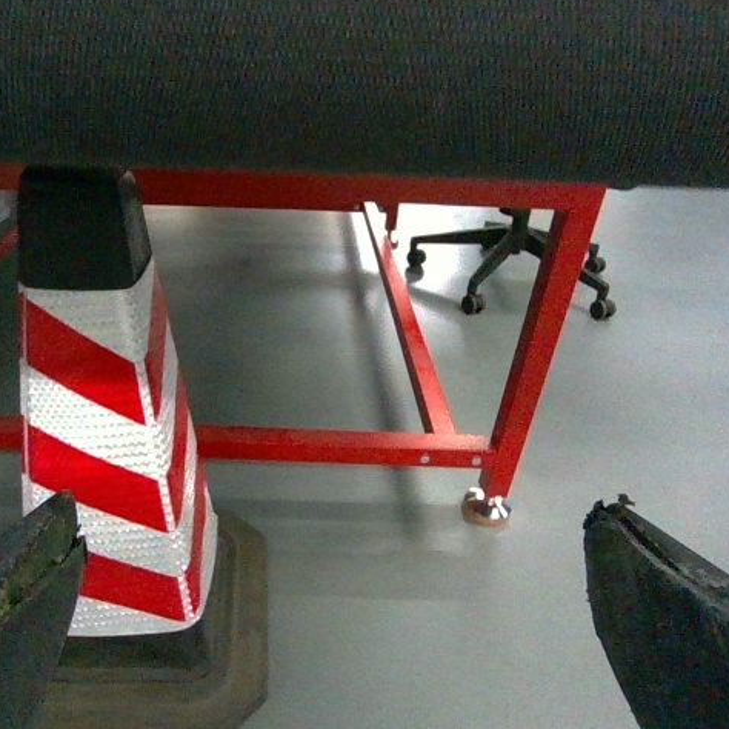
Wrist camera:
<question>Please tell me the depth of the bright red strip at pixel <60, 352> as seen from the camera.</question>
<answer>556 millimetres</answer>
